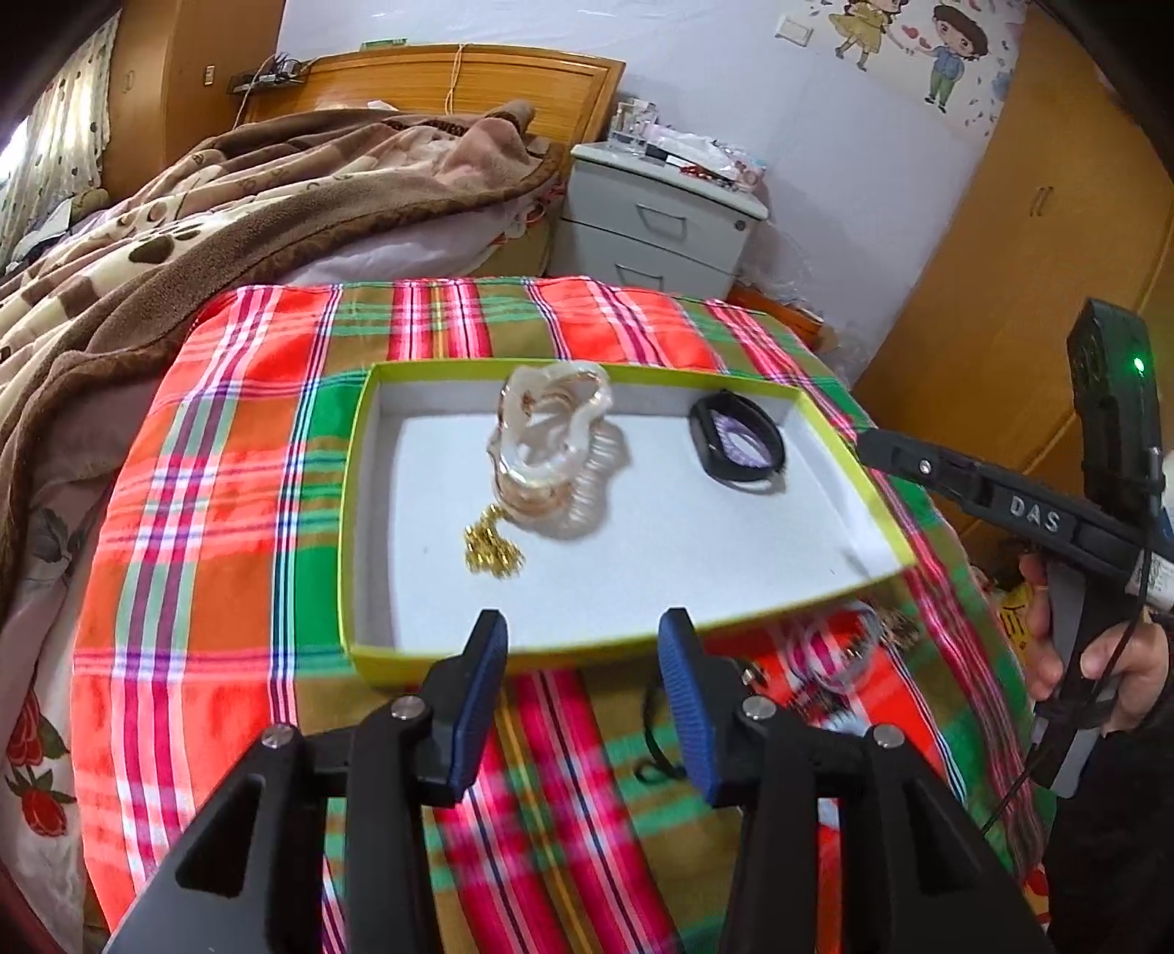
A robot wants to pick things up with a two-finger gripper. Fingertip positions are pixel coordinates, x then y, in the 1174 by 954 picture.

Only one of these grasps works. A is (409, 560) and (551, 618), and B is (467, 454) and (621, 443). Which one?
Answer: B

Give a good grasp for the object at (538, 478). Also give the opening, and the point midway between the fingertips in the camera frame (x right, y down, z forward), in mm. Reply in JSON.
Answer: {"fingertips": [[470, 432], [604, 485]], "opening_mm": 69, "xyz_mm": [-21, -22, 209]}

